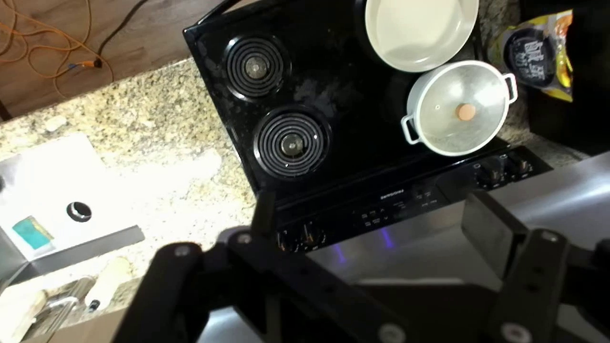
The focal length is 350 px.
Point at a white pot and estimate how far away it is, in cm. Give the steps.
Position in the image: (462, 82)
Endpoints: (443, 154), (474, 60)
Size in pixels = sqrt((474 - 443)^2 + (154 - 60)^2) = 99 px
Physical size: about 24.3 cm
Distance = focal length * physical size / size in pixels = 350 * 24.3 / 99 = 85.9 cm
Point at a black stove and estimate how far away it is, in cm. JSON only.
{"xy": [308, 94], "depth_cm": 97.1}
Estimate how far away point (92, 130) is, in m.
0.995
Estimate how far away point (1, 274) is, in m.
1.185
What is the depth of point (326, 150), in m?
1.036
